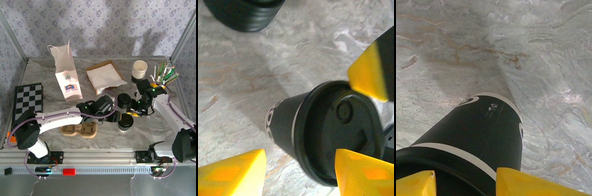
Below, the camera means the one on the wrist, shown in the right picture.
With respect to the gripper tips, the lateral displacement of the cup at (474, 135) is 6 mm to the right.
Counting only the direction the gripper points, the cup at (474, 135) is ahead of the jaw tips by 41 mm.
